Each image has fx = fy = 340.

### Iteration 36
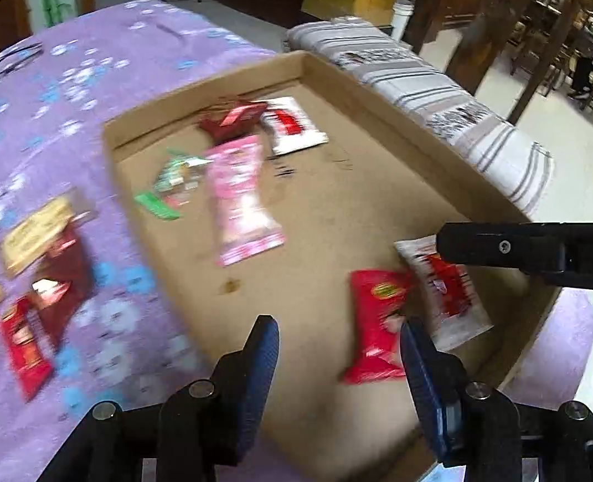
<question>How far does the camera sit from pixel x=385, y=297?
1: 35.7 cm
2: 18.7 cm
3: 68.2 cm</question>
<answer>2</answer>
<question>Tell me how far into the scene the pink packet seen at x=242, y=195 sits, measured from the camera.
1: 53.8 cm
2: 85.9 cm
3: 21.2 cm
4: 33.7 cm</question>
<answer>3</answer>

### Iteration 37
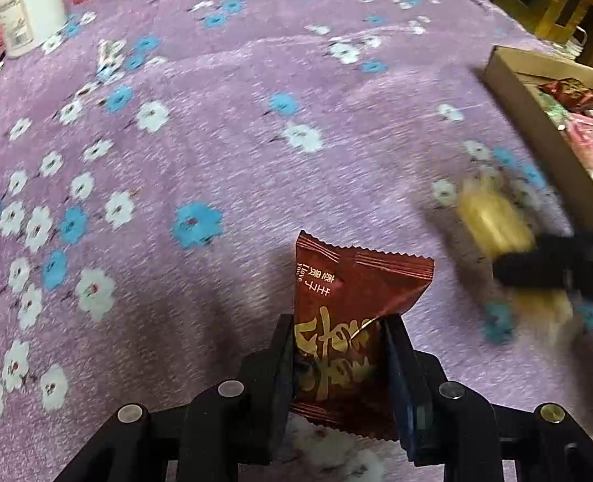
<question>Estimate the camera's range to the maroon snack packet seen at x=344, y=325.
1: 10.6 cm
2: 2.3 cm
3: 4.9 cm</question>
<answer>1</answer>
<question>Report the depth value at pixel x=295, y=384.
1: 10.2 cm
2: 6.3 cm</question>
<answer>1</answer>
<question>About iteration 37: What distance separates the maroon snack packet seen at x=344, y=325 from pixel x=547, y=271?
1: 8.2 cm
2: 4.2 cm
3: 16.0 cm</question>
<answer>1</answer>
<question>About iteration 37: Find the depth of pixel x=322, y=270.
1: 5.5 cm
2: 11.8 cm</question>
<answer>2</answer>
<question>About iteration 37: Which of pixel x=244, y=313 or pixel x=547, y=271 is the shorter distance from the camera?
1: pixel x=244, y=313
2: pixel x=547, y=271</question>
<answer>2</answer>
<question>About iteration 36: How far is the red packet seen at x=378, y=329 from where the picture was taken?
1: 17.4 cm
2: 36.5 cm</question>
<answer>1</answer>
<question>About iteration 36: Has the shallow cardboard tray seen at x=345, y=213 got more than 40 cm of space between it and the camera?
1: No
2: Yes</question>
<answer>1</answer>
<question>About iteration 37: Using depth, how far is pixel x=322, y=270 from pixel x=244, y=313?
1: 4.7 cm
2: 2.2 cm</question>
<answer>1</answer>
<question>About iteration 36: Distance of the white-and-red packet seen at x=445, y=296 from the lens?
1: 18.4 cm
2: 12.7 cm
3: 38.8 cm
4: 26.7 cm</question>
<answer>1</answer>
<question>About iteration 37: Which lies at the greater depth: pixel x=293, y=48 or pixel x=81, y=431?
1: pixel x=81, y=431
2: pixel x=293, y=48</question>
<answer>2</answer>
